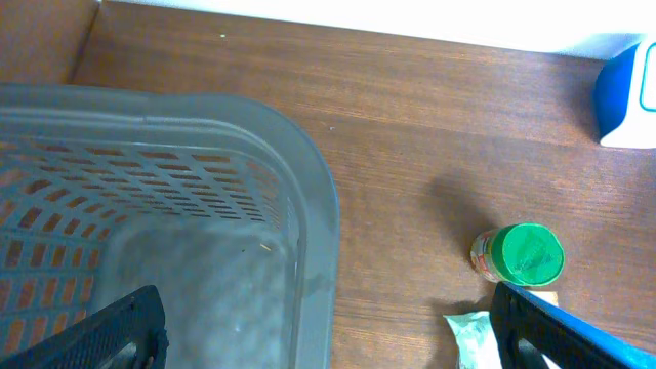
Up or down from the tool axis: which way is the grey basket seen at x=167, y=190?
Down.

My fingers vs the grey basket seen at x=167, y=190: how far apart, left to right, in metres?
0.148 m to the left.

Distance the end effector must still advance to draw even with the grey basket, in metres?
0.200 m.

